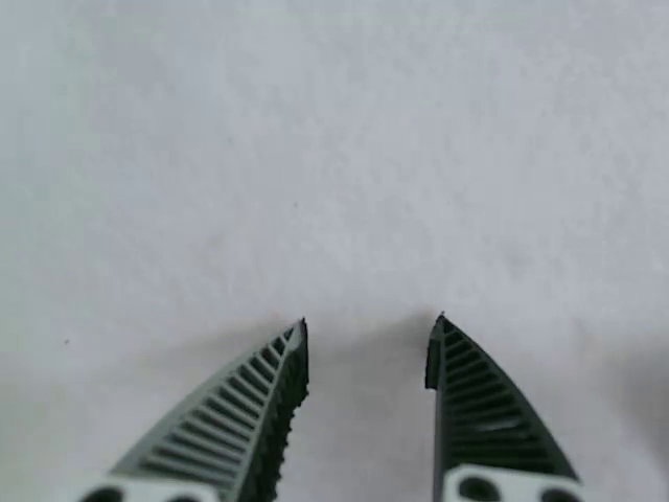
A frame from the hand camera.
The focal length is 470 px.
Estimate the camera's range to the surface at <349, 469>. No need to be exact. Answer in a sentence.
The distance from the camera to the surface at <349, 469> is 5 inches.
distance the surface at <72, 409> and the table located at <335, 157>
No need to be exact. Answer in a sentence.
A straight line from the surface at <72, 409> to the table located at <335, 157> would be 4 inches long.
At what distance from the camera does the surface at <269, 380> appear? No need to be exact. Answer in a sentence.
The surface at <269, 380> has a depth from the camera of 5 inches.
The surface at <72, 409> is how far from the camera? No need to be exact. Answer in a sentence.
In camera coordinates, the surface at <72, 409> has a depth of 6 inches.
The table located at <335, 157> — depth? No need to be exact. Answer in a sentence.
Looking through the camera, the table located at <335, 157> is about 5 inches away.
Calculate the distance from the surface at <269, 380> to the surface at <465, 47>. No need to be exact. Answer in a sentence.
The distance from the surface at <269, 380> to the surface at <465, 47> is 4 inches.
Depth estimate for the surface at <465, 47>, please. No need to be exact. Answer in a sentence.
The range from the camera to the surface at <465, 47> is 6 inches.
